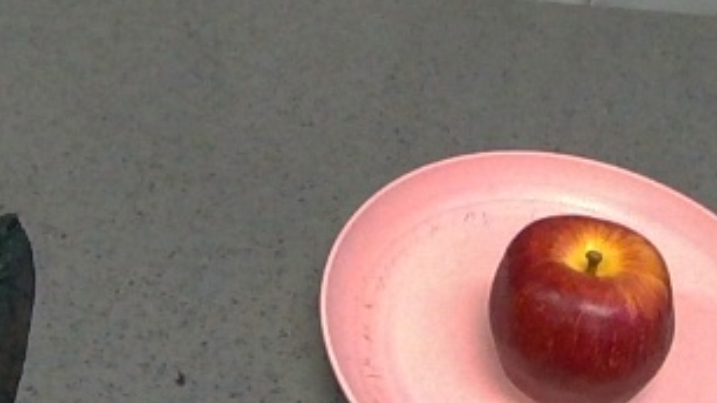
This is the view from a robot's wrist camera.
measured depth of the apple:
0.376 metres
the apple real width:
0.074 metres
